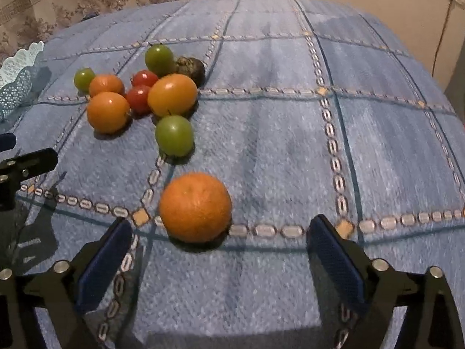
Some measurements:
Question: On a centred gripper, which side is a bumper pad against the cloth @ column 315, row 115 least needed, right or left?
Answer: Left.

Question: If paint floods the photo upward from the bottom, does the green tomato @ column 174, row 134 stay clear of it longer than the orange @ column 194, row 206?
Answer: Yes.

Question: If the cloth @ column 315, row 115 were pushed sideways toward the image's nearest edge, would it go right or left?
Answer: Right.

